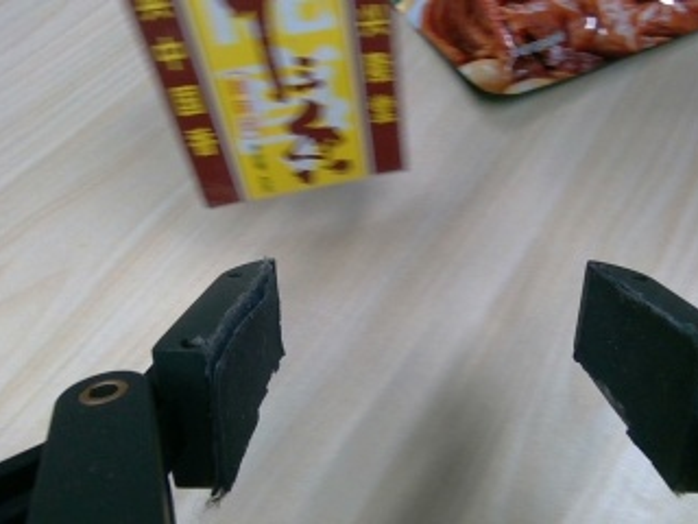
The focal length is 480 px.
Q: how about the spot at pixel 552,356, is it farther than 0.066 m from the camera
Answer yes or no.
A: yes
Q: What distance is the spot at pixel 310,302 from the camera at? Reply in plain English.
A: From the look of it, the spot at pixel 310,302 is 0.158 m from the camera.
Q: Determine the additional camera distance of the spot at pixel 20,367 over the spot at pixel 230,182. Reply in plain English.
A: The depth offset of the spot at pixel 20,367 relative to the spot at pixel 230,182 is 0.021 m.
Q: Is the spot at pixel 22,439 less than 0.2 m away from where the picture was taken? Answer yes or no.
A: yes
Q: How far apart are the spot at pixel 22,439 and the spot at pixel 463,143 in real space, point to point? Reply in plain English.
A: A straight line from the spot at pixel 22,439 to the spot at pixel 463,143 would be 0.177 m long.
